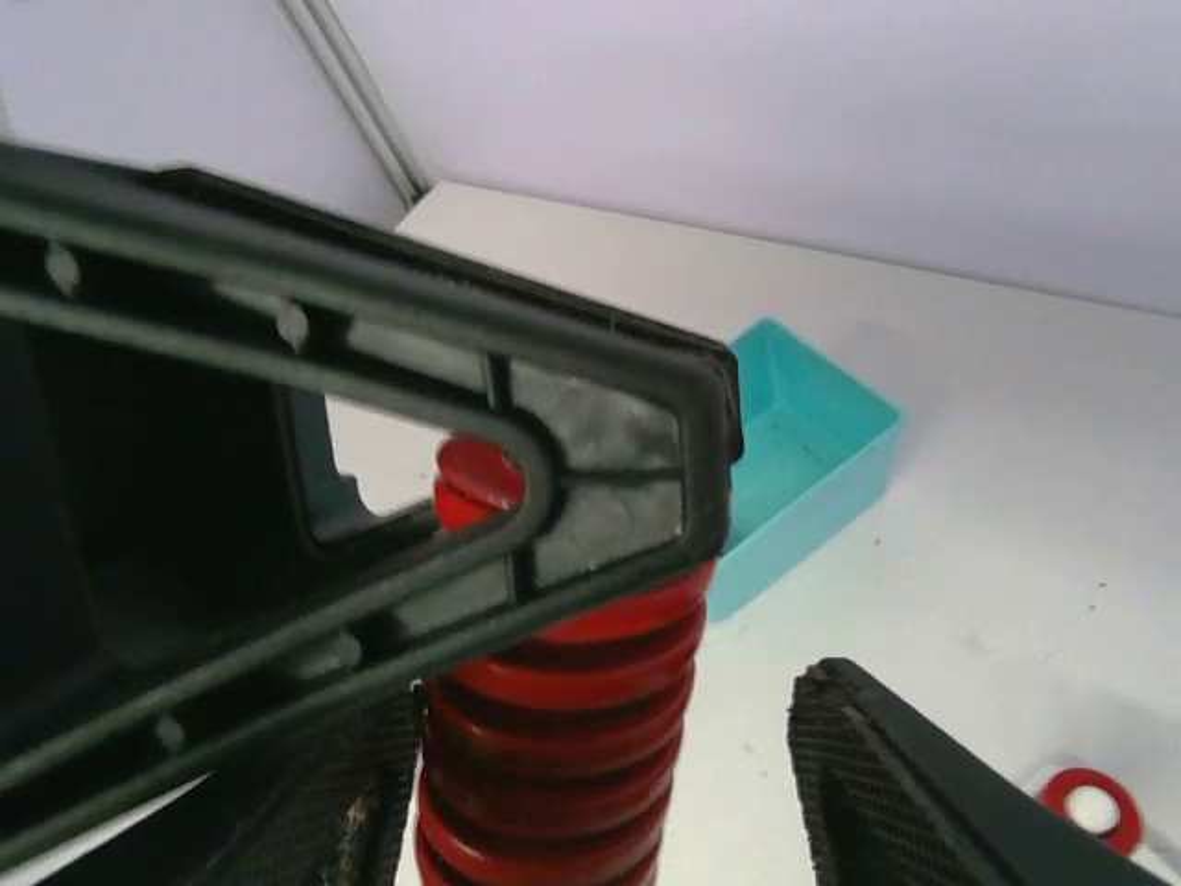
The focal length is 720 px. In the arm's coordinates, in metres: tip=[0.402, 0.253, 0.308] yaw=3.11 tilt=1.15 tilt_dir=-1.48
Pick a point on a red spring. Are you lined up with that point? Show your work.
Red spring: pixel (550, 733)
Where the gripper would land if lowered vertically: (597, 694)
Error right in the picture ≈ -0.001 m
Error up in the picture ≈ -0.009 m
Picture right, in the arm's axes = (cos(yaw), sin(yaw)) = (cos(3.11), sin(3.11)) = (-1.000, 0.032)
Picture up, in the arm's axes = (-sin(yaw), cos(yaw)) = (-0.032, -1.000)
Move = error right × picture right + error up × picture up = -0.001 × (-1.000, 0.032) + (-0.009) × (-0.032, -1.000) = (0.001, 0.009) m
Goal = tip + move = (0.402, 0.253) + (0.001, 0.009) = (0.403, 0.262) m
Distance to move = √(0.001² + 0.009²) = 0.009 m
Lined up (within 0.02 m)? 0.009 < 0.02, so yes
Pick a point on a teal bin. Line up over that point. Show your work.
Teal bin: pixel (822, 434)
Where the gripper would land if lowered vertically: (597, 694)
Error right in the picture ≈ 0.067 m
Error up in the picture ≈ 0.253 m
Picture right, in the arm's axes = (cos(yaw), sin(yaw)) = (cos(3.11), sin(3.11)) = (-1.000, 0.032)
Picture up, in the arm's axes = (-sin(yaw), cos(yaw)) = (-0.032, -1.000)
Move = error right × picture right + error up × picture up = 0.067 × (-1.000, 0.032) + 0.253 × (-0.032, -1.000) = (-0.075, -0.251) m
Goal = tip + move = (0.402, 0.253) + (-0.075, -0.251) = (0.327, 0.002) m
Distance to move = √((-0.075)² + (-0.251)²) = 0.262 m
Lined up already (within 0.02 m)? 0.262 ≥ 0.02, so no
